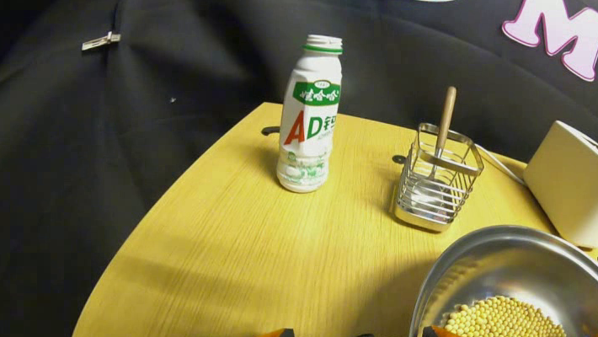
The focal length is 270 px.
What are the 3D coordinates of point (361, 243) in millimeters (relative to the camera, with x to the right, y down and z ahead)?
(62, 86, 260)

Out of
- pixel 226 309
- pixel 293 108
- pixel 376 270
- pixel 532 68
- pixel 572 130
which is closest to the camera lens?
pixel 226 309

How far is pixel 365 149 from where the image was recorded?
0.444 metres

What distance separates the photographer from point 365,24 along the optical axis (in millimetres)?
518

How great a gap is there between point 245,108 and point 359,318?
58.0 centimetres

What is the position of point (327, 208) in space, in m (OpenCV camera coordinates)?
(0.031, 0.051, 0.304)

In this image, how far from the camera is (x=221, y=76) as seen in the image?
1.969 ft

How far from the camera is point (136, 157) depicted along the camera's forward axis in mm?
617

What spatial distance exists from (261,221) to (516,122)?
70.1 centimetres

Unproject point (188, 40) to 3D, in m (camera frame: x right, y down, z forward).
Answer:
(-0.285, -0.351, 0.542)

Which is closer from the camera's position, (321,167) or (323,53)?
(323,53)

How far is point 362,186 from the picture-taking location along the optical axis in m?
0.349

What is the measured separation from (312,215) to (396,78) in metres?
0.467

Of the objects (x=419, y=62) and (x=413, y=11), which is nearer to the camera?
(x=413, y=11)

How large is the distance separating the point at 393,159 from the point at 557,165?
30.8 centimetres

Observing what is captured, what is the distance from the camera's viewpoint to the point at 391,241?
265 mm

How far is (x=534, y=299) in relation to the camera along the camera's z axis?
0.565 feet

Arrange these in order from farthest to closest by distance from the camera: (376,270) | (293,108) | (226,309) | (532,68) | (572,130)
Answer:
(532,68) > (572,130) > (293,108) > (376,270) > (226,309)

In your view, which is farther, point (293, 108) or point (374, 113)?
point (374, 113)

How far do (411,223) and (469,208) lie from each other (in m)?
0.124

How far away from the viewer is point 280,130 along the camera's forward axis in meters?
0.297

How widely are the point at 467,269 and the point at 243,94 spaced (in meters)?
0.600

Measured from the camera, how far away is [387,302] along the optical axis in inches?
7.80
